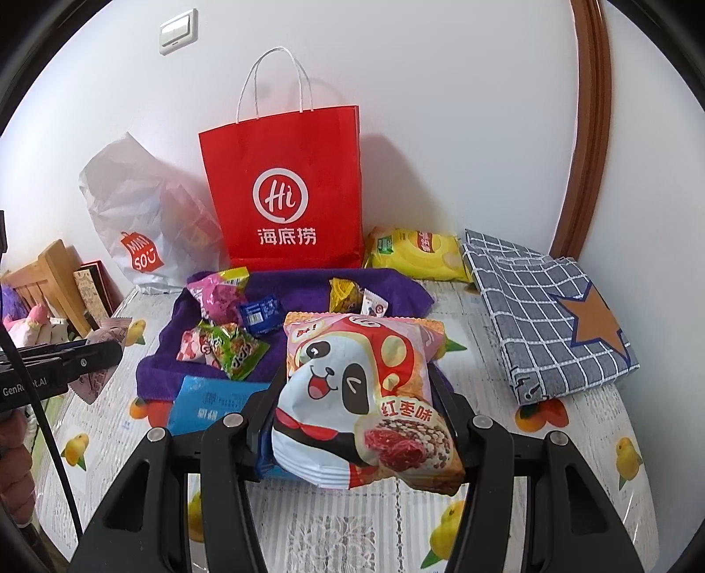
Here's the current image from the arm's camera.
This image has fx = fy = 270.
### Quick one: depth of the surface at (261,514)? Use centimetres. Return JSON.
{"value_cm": 18.3}

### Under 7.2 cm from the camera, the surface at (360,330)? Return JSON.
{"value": false}

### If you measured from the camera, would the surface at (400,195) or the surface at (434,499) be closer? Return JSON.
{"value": "surface at (434,499)"}

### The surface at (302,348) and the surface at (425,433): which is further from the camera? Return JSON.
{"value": "surface at (302,348)"}

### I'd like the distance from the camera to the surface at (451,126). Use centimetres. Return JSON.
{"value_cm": 38.3}

